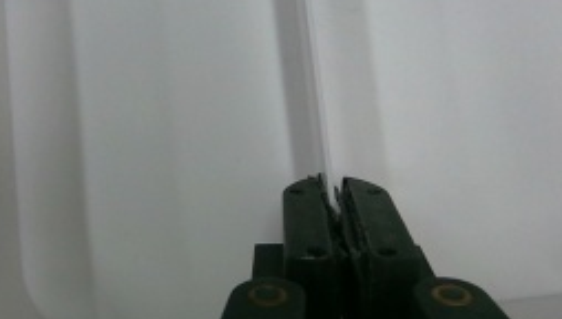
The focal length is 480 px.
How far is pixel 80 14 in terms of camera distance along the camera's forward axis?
8.38 inches

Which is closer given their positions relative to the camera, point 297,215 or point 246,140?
point 297,215

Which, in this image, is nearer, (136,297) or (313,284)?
(313,284)

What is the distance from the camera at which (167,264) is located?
0.197m

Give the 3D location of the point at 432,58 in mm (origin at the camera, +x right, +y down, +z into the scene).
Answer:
(65, -43, 208)

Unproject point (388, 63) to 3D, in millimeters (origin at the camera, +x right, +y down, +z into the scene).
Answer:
(46, -41, 208)

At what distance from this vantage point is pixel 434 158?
201 millimetres

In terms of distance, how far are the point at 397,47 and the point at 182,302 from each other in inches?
5.52

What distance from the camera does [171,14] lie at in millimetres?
212

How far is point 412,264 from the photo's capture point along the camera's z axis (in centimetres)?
7.8

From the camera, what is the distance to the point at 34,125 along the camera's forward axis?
0.678 feet

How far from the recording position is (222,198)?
0.657ft

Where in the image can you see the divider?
[304, 56]

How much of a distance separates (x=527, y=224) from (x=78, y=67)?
7.91 inches

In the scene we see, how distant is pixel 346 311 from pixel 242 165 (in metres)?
0.122

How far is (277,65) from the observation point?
0.207 metres

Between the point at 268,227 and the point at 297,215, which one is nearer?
the point at 297,215

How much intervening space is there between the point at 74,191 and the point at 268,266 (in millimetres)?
141
